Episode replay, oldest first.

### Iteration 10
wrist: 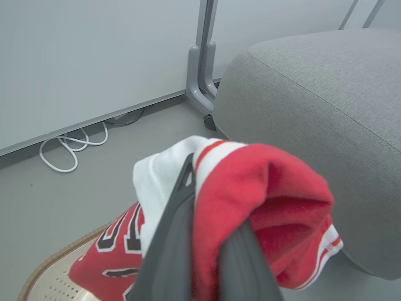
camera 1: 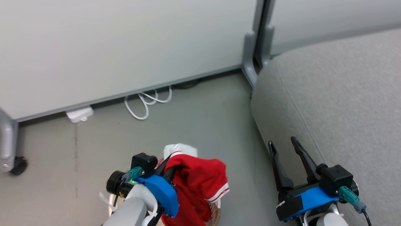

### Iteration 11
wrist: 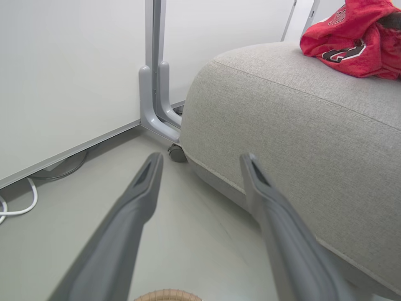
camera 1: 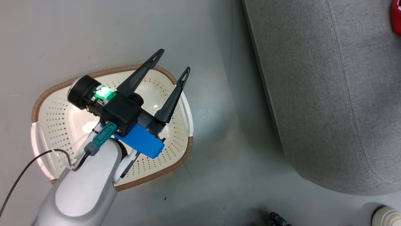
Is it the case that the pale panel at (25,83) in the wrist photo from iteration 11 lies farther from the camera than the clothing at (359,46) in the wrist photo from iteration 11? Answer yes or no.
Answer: Yes.
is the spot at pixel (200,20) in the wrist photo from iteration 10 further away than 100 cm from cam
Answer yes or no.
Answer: No.
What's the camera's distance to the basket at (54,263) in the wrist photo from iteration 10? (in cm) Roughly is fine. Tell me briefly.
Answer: I'd say 31 cm.
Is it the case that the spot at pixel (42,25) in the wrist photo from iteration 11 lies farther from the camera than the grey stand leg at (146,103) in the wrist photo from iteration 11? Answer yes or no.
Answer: No.
